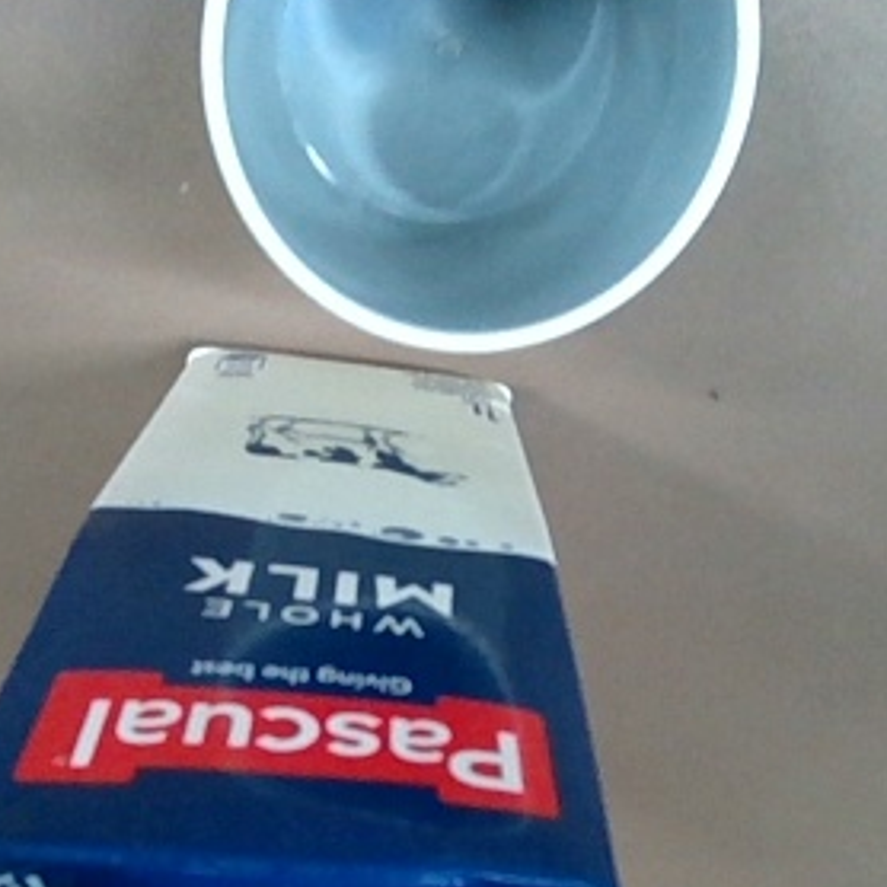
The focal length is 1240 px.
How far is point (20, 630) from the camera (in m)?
0.328
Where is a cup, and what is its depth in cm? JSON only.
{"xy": [480, 59], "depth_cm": 26.0}
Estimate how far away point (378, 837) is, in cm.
11.9
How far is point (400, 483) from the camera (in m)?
0.203
